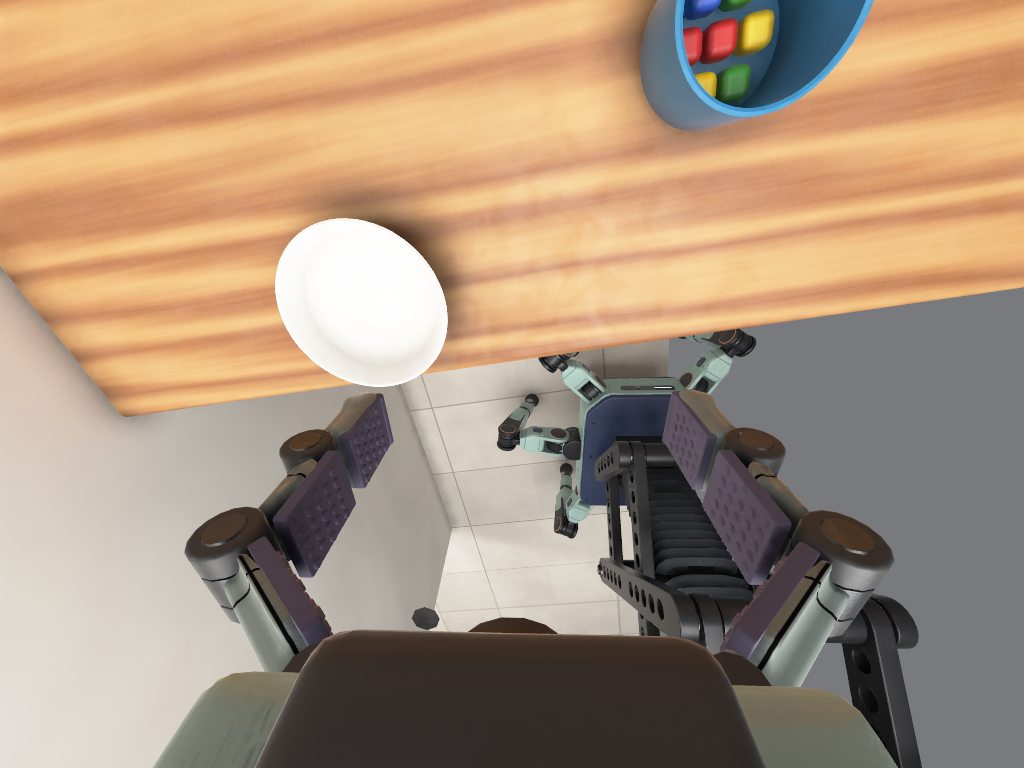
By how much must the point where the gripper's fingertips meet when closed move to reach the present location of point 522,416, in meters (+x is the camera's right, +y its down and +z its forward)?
(0.026, 0.084, 0.926)

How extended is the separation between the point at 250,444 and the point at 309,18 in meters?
0.58

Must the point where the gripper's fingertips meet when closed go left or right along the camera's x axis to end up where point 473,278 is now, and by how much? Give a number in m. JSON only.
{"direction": "left", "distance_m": 0.041}

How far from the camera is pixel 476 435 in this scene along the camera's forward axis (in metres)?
1.31

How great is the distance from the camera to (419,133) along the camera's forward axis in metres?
0.29

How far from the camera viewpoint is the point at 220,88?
277 mm

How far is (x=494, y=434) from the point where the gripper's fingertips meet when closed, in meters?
1.18

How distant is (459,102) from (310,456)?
0.29m

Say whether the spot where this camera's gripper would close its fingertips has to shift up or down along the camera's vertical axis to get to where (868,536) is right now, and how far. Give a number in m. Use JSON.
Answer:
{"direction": "down", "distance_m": 0.019}

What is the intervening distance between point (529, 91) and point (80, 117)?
1.179ft

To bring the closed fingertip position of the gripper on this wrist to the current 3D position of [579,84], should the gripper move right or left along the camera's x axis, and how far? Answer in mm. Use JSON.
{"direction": "right", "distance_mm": 45}

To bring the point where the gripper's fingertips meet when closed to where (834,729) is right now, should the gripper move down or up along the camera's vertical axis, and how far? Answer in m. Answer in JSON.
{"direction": "down", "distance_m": 0.024}

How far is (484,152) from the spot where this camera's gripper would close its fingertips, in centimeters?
25.1

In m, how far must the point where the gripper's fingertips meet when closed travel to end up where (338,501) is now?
0.07

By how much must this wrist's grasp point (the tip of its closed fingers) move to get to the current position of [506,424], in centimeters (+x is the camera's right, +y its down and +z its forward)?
(-2.1, 10.2, 87.9)

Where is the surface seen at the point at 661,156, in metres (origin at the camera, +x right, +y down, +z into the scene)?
(0.119, -0.181, 0.287)

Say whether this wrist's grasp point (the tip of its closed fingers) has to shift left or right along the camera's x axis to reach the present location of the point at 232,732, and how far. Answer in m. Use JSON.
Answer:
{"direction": "left", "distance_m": 0.035}

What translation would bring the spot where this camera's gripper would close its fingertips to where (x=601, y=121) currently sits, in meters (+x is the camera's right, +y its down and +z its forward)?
(0.064, -0.214, 0.138)

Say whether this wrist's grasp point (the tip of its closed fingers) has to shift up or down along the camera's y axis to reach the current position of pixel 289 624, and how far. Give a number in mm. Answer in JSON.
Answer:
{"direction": "down", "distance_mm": 31}

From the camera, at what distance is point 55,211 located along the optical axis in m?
0.32
